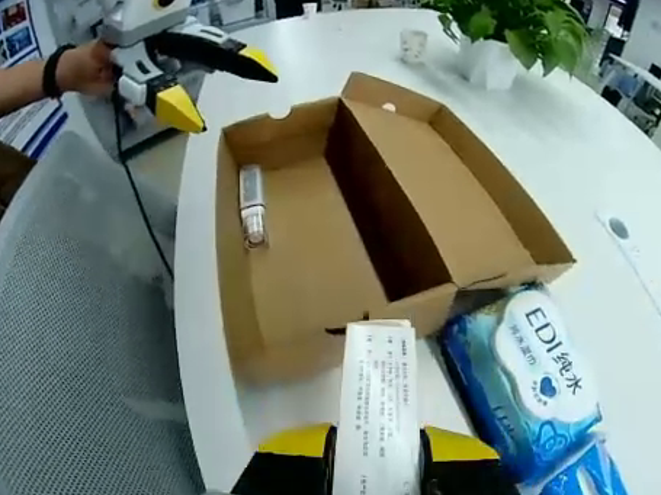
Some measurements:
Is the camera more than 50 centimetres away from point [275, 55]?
yes
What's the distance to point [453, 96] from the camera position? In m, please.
roughly 0.533 metres
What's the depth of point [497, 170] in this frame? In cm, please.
roughly 31.9 centimetres
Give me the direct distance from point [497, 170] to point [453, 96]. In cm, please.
roughly 30.8 centimetres
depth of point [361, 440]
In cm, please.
roughly 8.0 centimetres
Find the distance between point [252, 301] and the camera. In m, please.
roughly 0.285 metres
